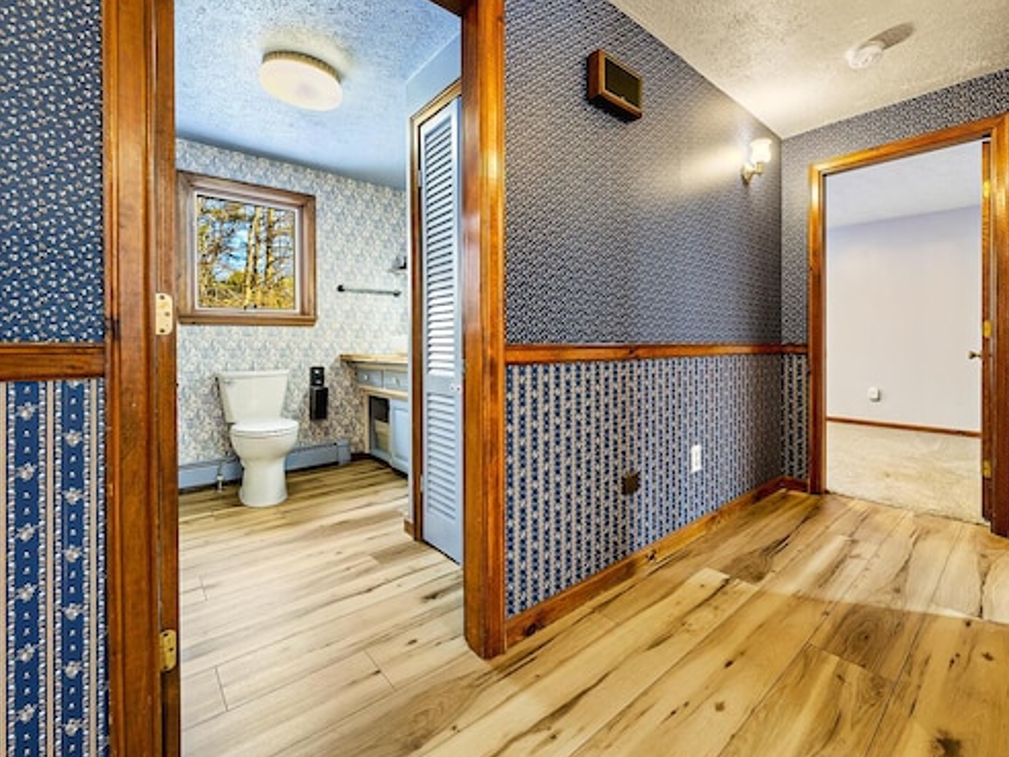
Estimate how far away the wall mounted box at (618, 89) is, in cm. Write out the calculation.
Opposite edges: (586, 69), (643, 108)
Real size ≈ 26.5 cm
Apparent size = √((643 − 586)² + (108 − 69)²) = 69 px
Focal length ≈ 460 px
Depth = focal length × real size / apparent size = 460 × 26.5 / 69 = 176.7 cm
